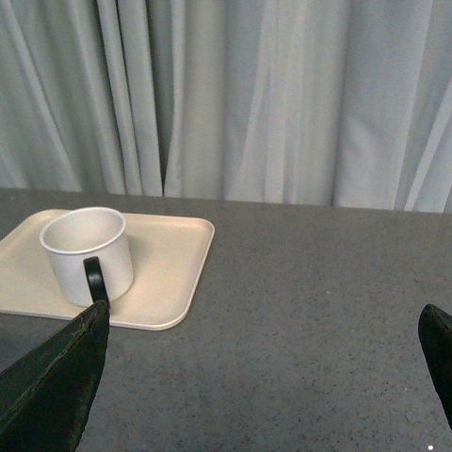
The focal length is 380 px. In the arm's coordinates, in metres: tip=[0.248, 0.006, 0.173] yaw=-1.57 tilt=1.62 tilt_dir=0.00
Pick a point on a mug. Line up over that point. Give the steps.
Mug: pixel (89, 251)
Going straight down, the gripper lands: below the picture
Offset right in the picture ≈ -0.162 m
Offset up in the picture ≈ 0.258 m
Picture right, in the arm's axes = (cos(yaw), sin(yaw)) = (cos(-1.57), sin(-1.57)) = (0.001, -1.000)
Picture up, in the arm's axes = (-sin(yaw), cos(yaw)) = (1.000, 0.001)
Move = offset right * picture right + offset up * picture up = -0.162 * (0.001, -1.000) + 0.258 * (1.000, 0.001) = (0.258, 0.162) m
Target = tip + move = (0.248, 0.006) + (0.258, 0.162) = (0.506, 0.168) m
Distance to move = sqrt(0.258^2 + 0.162^2) = 0.305 m
Lined up already (within 0.02 m)? 0.305 >= 0.02, so no
